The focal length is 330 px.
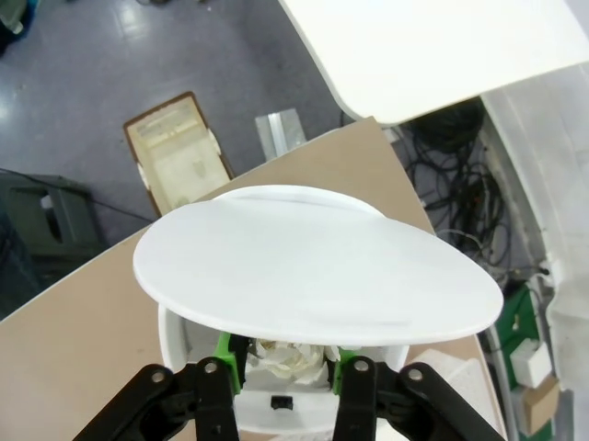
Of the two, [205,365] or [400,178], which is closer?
[205,365]

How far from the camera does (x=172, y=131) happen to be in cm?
102.4

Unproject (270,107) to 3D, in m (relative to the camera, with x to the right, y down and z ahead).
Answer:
(-0.092, -0.450, 1.194)

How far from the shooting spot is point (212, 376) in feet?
0.303

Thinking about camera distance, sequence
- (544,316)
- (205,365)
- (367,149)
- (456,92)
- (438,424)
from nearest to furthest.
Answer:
1. (438,424)
2. (205,365)
3. (367,149)
4. (456,92)
5. (544,316)

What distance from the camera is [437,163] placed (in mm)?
1254

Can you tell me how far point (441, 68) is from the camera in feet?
1.084

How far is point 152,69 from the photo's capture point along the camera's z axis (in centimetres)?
113.9

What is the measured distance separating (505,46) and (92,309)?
23.20 inches

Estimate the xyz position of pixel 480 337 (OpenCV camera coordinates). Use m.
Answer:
(0.756, 0.444, 1.164)

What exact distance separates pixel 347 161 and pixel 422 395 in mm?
250

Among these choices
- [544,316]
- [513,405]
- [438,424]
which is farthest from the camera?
[544,316]

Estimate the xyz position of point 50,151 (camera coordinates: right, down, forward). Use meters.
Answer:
(-0.981, -0.310, 1.065)

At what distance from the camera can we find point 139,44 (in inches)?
44.71

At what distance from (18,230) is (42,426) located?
0.478 metres

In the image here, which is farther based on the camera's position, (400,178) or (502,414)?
(502,414)

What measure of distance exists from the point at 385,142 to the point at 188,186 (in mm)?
871

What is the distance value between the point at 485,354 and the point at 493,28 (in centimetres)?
122.7

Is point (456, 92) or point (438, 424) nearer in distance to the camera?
point (438, 424)

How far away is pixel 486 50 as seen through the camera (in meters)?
0.341

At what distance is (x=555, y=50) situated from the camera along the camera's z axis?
0.363 metres

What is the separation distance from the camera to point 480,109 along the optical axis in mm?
1191

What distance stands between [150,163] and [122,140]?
0.244m
